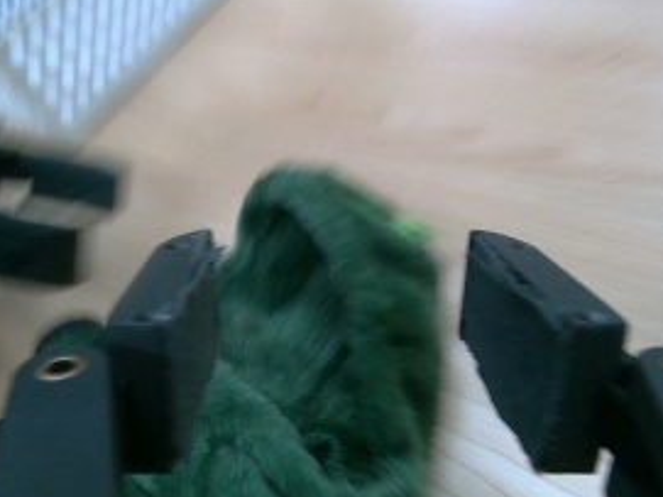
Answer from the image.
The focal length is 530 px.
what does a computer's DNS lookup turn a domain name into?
An IP address

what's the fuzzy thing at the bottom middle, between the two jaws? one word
Fabric

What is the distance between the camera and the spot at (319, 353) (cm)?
17.9

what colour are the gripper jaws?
The gripper jaws are black.

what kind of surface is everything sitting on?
Light wood surface

